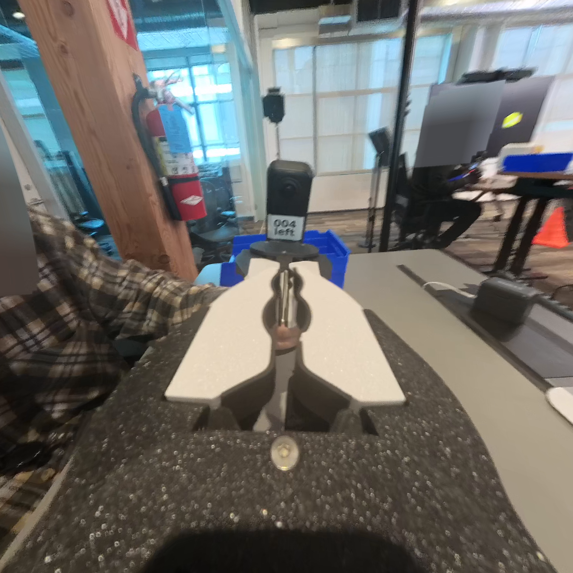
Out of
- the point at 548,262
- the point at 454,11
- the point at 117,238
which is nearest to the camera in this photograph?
the point at 117,238

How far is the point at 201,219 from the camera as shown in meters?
2.529

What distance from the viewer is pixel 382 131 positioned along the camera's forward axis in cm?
166.8

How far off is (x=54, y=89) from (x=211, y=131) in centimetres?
428.9

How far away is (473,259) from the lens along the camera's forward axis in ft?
8.408

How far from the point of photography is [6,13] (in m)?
2.748

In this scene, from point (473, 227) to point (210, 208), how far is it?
3.767 metres

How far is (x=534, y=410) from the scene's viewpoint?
291 mm

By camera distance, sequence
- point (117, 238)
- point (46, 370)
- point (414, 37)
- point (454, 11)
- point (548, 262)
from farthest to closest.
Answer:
point (454, 11) → point (548, 262) → point (414, 37) → point (117, 238) → point (46, 370)

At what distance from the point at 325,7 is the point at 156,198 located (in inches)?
173.58

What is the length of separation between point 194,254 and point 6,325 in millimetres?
2494

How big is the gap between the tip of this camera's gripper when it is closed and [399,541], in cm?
11.8

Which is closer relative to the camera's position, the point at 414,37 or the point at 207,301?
the point at 207,301

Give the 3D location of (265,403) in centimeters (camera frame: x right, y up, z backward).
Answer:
(-0.7, -3.7, -7.5)

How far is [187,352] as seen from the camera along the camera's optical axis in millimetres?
75

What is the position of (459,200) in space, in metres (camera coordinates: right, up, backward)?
(1.518, 0.759, -2.111)

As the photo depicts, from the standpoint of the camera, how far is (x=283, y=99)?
9.519 ft

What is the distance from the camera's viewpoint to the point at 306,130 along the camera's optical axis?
14.803 feet

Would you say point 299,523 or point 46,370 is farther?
point 46,370

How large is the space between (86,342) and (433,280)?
722 millimetres

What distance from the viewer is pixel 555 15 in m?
3.407

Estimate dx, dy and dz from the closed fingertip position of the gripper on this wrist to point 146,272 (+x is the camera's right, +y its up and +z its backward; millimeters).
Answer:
(-257, 17, -297)

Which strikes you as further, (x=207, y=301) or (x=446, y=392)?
(x=207, y=301)

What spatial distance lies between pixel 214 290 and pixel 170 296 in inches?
3.53

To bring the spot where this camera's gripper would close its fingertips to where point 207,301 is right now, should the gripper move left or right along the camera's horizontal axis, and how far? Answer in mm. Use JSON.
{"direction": "left", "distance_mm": 120}

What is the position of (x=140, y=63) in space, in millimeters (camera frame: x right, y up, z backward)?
(-412, 632, -680)

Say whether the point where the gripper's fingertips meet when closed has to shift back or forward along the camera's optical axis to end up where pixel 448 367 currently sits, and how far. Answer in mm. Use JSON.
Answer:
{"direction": "forward", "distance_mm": 212}
